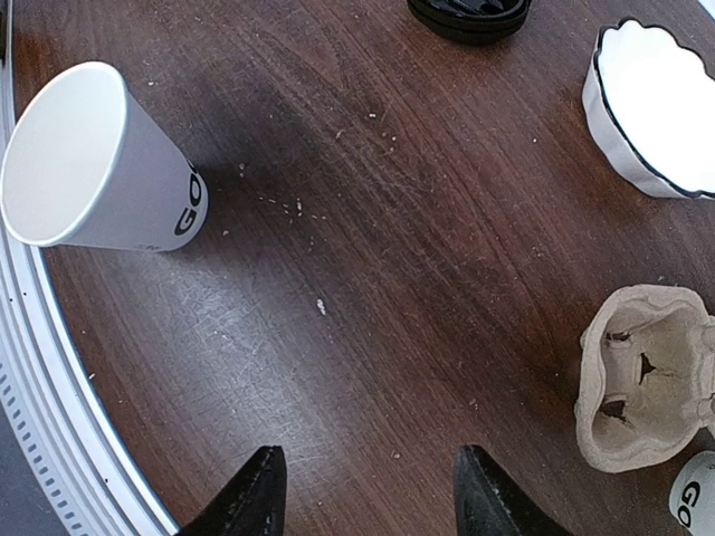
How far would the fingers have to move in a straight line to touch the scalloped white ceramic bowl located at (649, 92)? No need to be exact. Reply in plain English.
The gap is 32 cm.
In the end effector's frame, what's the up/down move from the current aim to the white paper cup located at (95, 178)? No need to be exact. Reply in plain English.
7 cm up.
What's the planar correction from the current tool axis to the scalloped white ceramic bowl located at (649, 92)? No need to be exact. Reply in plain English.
Go 22 cm right and 12 cm up.
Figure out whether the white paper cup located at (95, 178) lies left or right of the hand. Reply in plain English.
The answer is left.
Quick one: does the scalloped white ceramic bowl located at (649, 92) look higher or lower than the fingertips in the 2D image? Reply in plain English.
The scalloped white ceramic bowl located at (649, 92) is higher in the 2D image.
